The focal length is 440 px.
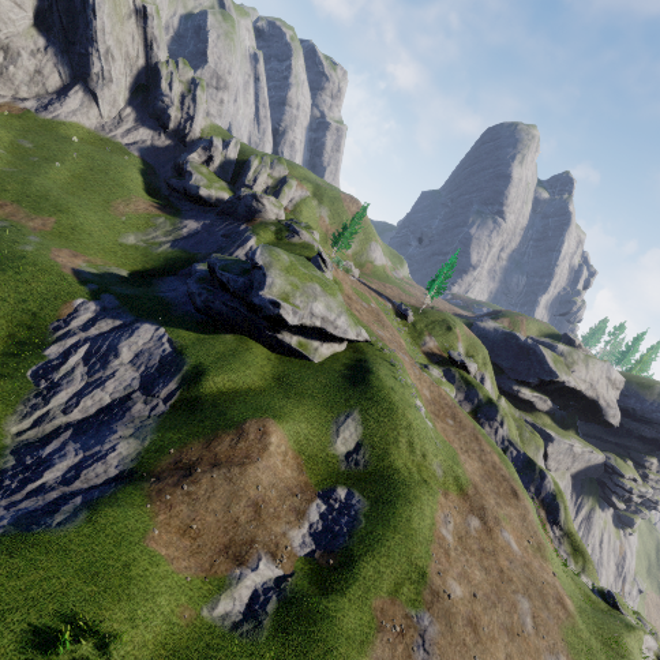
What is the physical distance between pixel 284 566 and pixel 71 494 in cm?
1089

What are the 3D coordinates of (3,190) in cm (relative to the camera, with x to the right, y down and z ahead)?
(-3498, -1492, 4542)

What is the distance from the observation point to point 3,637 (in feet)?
43.4

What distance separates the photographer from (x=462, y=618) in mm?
21266

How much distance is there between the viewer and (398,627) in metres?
19.3

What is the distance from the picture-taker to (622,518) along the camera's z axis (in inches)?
3178

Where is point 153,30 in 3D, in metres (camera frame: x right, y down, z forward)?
(-27.45, -46.30, 66.85)

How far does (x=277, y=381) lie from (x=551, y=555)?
22.6 m

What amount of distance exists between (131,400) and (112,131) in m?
53.2

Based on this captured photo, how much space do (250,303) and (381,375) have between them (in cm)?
1186

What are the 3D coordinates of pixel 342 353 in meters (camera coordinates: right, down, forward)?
(1.07, 2.14, 38.71)

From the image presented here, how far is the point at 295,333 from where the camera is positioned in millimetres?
36846

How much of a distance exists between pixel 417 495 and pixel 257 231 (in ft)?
119

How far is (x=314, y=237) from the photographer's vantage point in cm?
5567

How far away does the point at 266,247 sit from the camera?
36178 millimetres

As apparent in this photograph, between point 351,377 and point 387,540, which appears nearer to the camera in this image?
point 387,540

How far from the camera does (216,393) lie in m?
29.6

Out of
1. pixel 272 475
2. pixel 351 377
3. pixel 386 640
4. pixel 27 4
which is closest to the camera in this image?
pixel 386 640

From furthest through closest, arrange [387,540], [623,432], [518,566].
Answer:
[623,432] → [518,566] → [387,540]

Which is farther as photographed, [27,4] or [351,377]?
[27,4]

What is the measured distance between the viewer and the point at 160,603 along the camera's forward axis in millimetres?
16464

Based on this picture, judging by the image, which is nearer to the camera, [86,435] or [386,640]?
[386,640]

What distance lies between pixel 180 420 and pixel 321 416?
9449 millimetres
